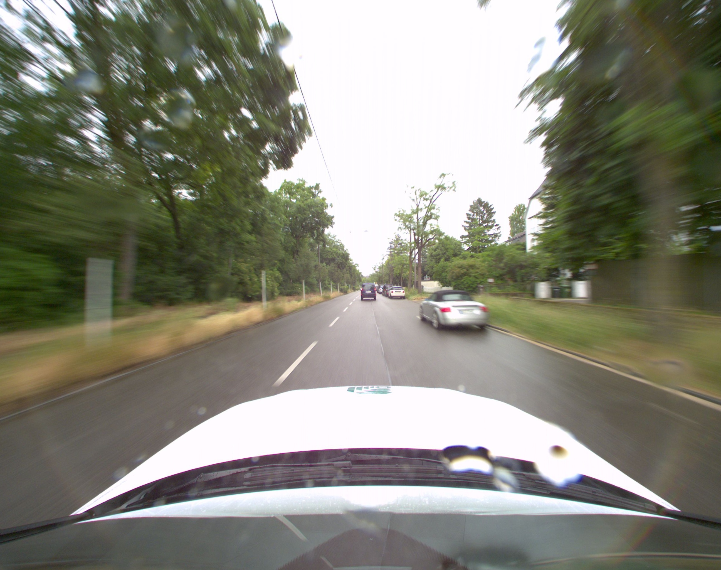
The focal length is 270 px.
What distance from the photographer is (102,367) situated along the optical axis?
5.04m

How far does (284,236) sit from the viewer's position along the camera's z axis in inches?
1673

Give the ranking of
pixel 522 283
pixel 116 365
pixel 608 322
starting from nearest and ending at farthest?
pixel 116 365 → pixel 608 322 → pixel 522 283

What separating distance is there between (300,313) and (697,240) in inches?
613

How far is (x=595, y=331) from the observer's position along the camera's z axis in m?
5.87

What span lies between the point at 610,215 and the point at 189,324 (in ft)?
46.6

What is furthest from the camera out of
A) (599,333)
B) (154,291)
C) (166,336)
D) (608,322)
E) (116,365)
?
(154,291)

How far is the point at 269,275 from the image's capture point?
29124 millimetres

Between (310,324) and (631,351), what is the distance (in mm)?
9262

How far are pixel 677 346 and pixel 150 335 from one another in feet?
36.9

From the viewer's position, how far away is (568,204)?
9.84 m

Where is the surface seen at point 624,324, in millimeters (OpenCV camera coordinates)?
(5723, 904, 5974)

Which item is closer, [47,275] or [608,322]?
[608,322]

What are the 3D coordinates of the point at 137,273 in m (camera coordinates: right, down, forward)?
(-13.17, -0.59, 15.59)

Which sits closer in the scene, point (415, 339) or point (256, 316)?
point (415, 339)

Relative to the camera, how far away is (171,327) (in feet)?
25.1

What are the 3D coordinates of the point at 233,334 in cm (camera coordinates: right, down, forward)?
(-459, 176, 936)

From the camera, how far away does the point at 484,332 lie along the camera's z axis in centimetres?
808

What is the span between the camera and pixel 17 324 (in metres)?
9.62

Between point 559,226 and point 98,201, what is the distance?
551 inches

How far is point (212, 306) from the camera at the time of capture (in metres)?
17.0

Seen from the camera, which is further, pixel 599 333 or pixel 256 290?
pixel 256 290

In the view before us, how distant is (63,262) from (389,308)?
805 inches
